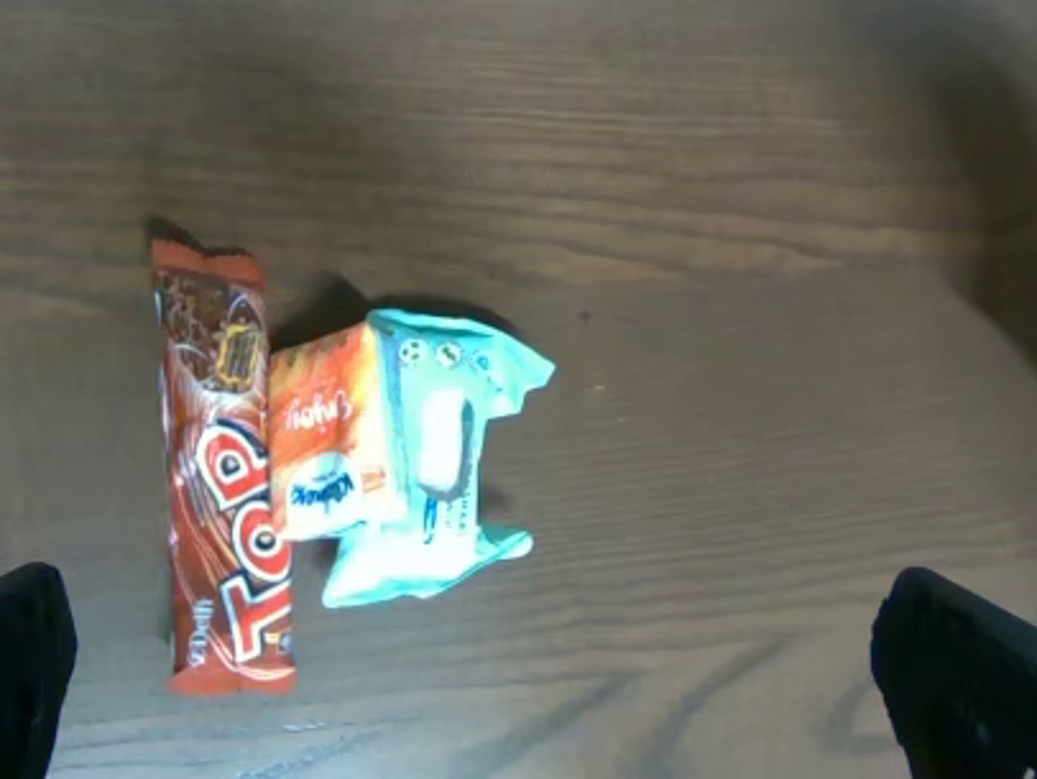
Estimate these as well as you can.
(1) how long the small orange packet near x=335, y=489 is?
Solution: My estimate is 7.3 cm.
